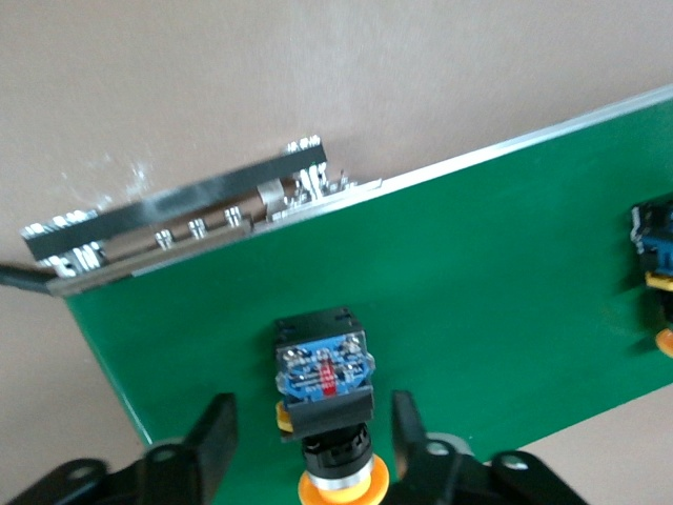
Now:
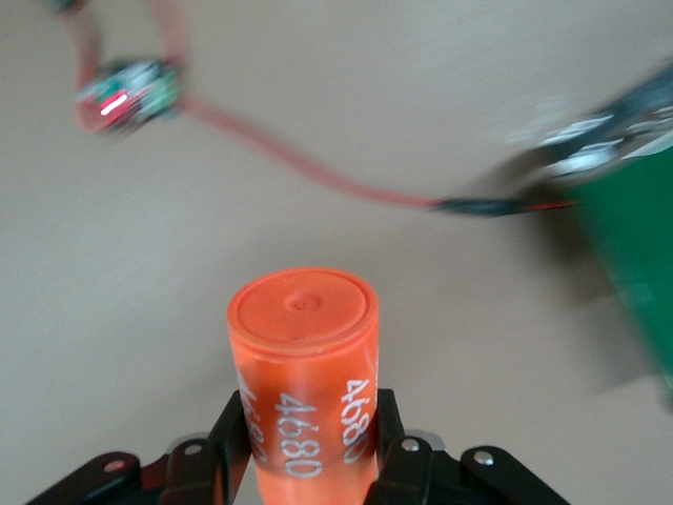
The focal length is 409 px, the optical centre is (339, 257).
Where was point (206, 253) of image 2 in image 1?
out of view
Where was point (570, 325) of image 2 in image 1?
hidden
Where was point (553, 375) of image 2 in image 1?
hidden
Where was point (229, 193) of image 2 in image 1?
out of view
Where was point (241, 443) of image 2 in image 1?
on the gripper
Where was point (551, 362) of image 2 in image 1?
hidden
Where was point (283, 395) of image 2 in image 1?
out of view
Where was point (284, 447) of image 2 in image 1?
out of view
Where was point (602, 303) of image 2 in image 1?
hidden
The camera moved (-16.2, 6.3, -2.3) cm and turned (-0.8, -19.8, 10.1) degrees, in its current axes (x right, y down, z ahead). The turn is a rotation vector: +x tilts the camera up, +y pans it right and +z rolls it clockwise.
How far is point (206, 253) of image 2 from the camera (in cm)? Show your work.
Same point in image 1: out of view, so can't triangulate
Depth by eye ≈ 30.5 cm
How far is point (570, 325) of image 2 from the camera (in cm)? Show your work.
Same point in image 1: hidden, so can't triangulate
Depth by eye ≈ 29.0 cm
